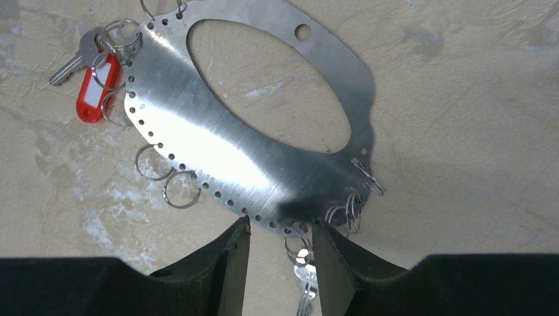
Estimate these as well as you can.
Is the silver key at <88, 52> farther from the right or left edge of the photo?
right

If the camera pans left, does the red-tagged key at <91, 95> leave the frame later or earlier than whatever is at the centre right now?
later

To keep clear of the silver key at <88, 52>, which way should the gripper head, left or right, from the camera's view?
right

